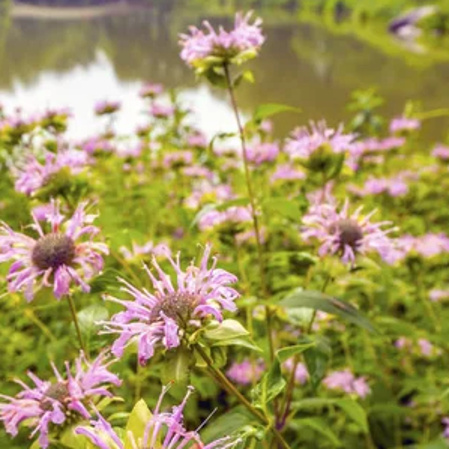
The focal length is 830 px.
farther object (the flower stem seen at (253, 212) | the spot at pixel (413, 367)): The spot at pixel (413, 367).
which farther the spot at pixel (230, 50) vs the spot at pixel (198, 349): The spot at pixel (230, 50).
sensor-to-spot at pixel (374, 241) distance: 0.370 metres.
